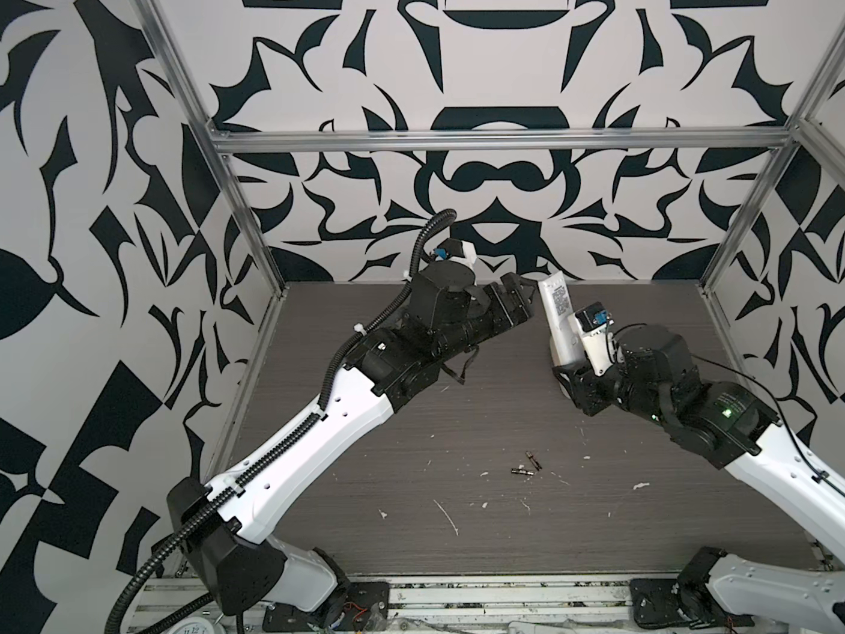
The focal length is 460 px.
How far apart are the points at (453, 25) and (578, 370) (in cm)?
64.7
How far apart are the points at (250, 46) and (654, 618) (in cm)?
120.8
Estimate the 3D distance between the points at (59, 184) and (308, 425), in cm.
51.7
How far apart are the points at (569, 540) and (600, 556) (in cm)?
5.7
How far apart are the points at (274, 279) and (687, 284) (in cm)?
112.8
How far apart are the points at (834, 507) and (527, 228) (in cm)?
86.7
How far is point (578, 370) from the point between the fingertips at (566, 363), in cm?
9.1
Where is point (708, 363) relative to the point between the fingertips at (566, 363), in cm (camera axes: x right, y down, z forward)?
16.2, -0.8, -11.8
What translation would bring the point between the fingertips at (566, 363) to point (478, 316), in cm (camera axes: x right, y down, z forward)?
-13.9, -7.0, -12.9
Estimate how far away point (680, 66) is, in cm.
86.0
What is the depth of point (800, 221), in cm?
93.7
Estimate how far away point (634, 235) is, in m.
1.171
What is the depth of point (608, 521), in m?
0.845
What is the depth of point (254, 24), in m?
1.137
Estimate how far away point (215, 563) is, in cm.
38.4
